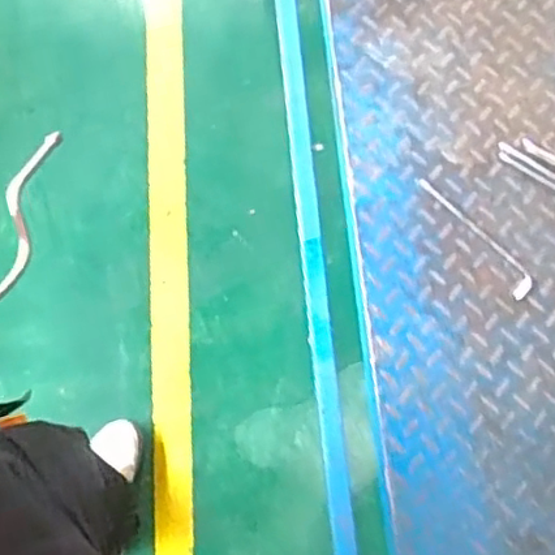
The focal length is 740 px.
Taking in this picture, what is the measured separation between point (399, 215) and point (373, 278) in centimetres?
9.2

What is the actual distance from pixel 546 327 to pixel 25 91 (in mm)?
1304

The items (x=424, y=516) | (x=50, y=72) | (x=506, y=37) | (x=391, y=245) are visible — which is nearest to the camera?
(x=424, y=516)

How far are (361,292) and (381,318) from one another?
4.3 centimetres

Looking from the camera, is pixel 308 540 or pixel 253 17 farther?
pixel 253 17

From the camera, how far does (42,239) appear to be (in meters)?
1.64

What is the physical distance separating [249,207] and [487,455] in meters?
0.94

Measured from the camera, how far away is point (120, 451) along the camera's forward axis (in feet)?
4.78

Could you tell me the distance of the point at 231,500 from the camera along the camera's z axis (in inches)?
61.16

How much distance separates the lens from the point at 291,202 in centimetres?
162.1

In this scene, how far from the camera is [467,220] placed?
95.4 cm

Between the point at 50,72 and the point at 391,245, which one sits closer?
the point at 391,245

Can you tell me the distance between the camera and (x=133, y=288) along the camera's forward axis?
1628 millimetres

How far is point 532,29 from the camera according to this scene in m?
1.05

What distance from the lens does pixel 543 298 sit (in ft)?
3.05

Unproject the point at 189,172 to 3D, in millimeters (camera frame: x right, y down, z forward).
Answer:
(-208, -245, 1756)

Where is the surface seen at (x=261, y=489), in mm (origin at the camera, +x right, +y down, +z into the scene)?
(-35, 452, 1553)

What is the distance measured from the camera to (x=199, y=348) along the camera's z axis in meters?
1.64

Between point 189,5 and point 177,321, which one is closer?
point 177,321

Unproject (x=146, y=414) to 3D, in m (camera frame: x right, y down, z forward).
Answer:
(-0.274, 0.288, 1.521)

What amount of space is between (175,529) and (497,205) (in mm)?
932

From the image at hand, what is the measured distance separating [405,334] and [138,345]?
0.83 metres

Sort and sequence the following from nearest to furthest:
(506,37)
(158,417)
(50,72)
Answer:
(506,37)
(158,417)
(50,72)
